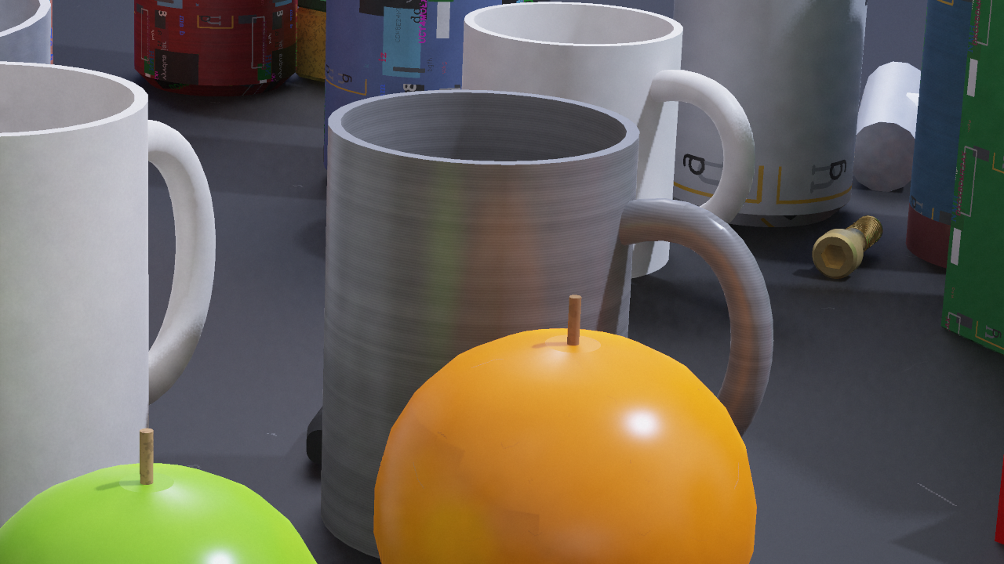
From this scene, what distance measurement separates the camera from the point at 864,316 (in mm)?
782

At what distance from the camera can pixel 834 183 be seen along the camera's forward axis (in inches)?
34.47

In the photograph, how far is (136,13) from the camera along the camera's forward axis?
1037 millimetres

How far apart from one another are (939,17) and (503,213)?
1.022 feet

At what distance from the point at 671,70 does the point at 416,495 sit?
323 mm

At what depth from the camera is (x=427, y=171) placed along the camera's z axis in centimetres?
55.5

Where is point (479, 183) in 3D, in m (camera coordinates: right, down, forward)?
(-0.005, -0.022, 0.554)

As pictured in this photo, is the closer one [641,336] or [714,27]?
[641,336]

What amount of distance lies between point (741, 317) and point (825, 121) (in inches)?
11.96

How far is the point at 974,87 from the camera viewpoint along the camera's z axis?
2.449 feet

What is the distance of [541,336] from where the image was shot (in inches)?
20.46

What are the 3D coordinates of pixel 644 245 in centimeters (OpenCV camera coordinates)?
(4.6, -1.2, 81.1)

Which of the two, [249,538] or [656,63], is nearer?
[249,538]

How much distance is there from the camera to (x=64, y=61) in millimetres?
1084

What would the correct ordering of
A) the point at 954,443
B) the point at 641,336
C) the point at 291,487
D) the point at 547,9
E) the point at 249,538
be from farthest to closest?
1. the point at 547,9
2. the point at 641,336
3. the point at 954,443
4. the point at 291,487
5. the point at 249,538

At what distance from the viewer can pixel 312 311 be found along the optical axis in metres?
0.765

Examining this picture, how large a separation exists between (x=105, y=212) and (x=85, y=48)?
22.92 inches
